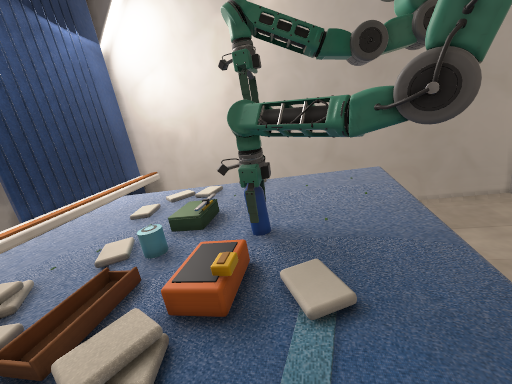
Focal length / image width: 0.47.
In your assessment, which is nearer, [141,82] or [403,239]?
[403,239]

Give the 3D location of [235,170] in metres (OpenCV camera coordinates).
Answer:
(-0.226, -0.237, 2.770)

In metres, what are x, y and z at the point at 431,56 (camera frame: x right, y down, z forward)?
(0.233, -0.180, 0.334)

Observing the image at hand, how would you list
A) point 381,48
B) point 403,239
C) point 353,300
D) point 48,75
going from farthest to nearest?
1. point 48,75
2. point 381,48
3. point 403,239
4. point 353,300

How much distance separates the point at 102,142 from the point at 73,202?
685 mm

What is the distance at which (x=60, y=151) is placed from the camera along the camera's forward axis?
2092mm

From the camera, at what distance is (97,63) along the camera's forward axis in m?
2.55

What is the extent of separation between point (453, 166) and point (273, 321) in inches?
104.13

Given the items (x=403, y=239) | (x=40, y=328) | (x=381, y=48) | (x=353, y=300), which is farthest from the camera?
(x=381, y=48)

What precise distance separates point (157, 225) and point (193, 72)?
2.25 m

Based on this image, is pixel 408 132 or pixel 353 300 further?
pixel 408 132

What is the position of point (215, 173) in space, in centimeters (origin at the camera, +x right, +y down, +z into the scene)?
(-45.6, -20.8, 283.2)

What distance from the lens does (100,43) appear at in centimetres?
264.1

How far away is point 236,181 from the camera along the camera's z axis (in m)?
2.81

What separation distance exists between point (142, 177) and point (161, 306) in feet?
8.11

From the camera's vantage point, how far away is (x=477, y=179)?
7.555 ft

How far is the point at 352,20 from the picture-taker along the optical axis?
6.973ft

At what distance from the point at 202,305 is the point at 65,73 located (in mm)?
2674

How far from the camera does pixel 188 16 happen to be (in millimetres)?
2382

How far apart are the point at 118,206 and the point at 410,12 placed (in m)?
1.44

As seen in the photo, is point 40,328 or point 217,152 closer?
point 40,328

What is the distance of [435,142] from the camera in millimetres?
2280

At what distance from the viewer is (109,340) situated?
14.79 inches
